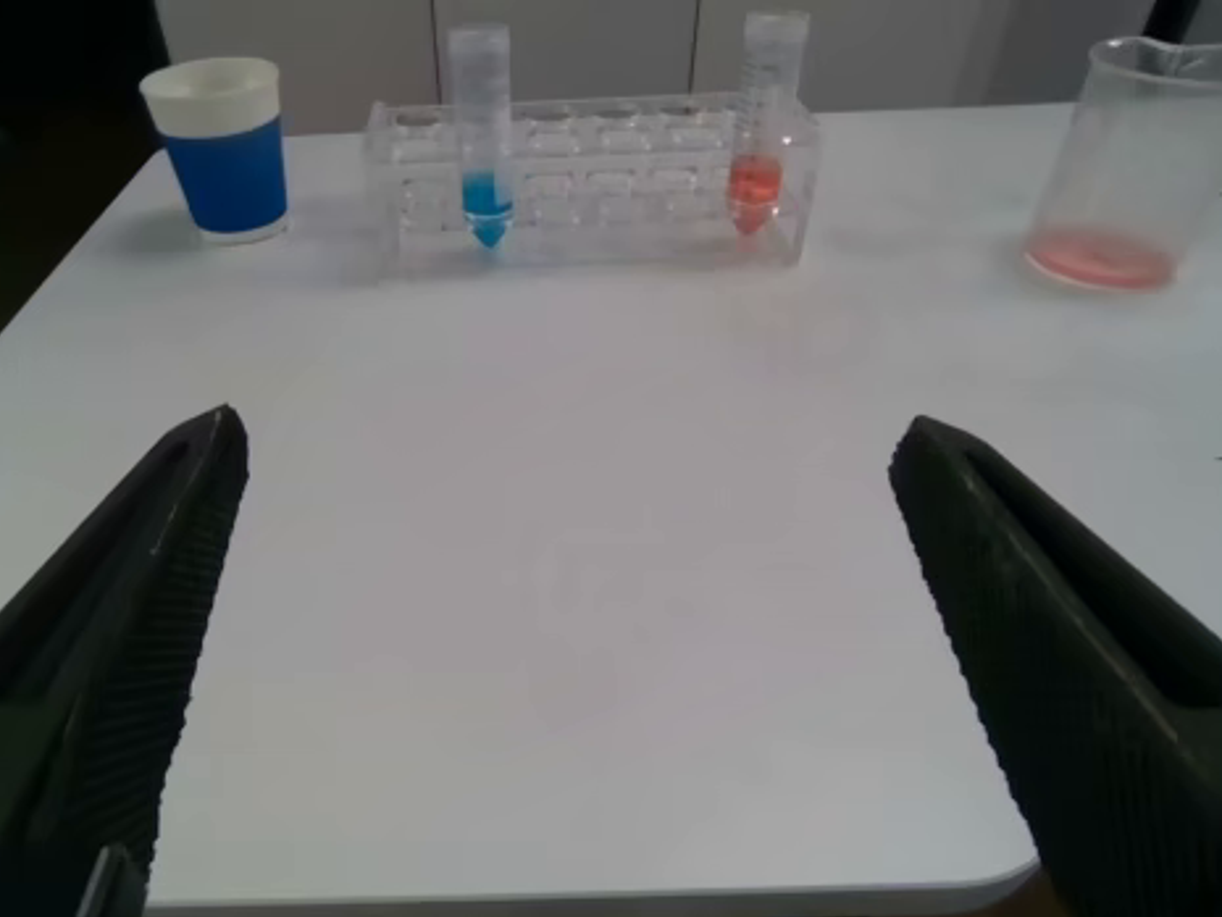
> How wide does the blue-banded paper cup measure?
6.2 centimeters
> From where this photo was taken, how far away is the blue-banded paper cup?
The depth is 45.8 centimeters.
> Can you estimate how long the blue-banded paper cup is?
around 10.5 centimeters
